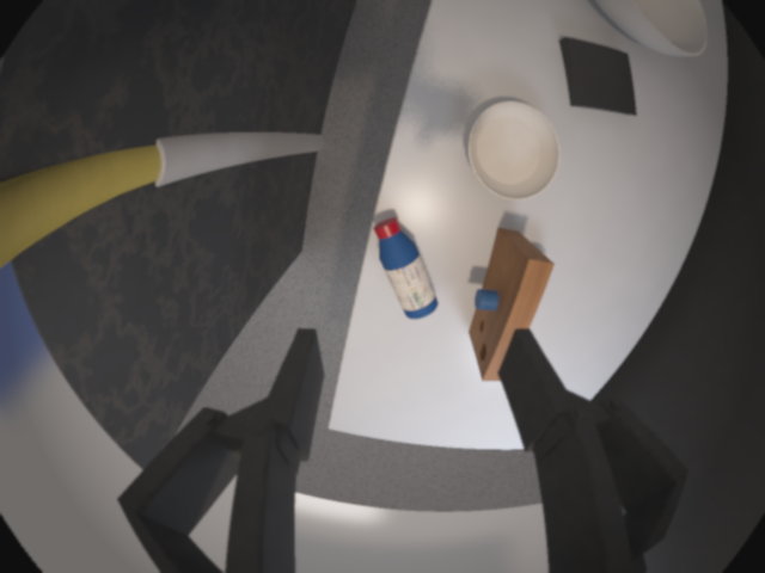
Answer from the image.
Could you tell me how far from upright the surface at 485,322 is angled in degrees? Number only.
1
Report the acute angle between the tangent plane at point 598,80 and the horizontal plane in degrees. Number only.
0
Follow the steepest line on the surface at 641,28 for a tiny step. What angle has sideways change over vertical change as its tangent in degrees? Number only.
6
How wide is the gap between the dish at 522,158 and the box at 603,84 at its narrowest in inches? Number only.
2.2
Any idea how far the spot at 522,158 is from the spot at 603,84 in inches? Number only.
6.5
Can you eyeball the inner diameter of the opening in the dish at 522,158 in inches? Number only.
4.4
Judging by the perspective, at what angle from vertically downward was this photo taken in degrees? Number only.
30
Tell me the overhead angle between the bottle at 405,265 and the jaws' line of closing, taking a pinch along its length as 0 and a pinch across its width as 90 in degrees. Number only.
66
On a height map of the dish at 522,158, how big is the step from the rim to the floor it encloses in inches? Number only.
0.9
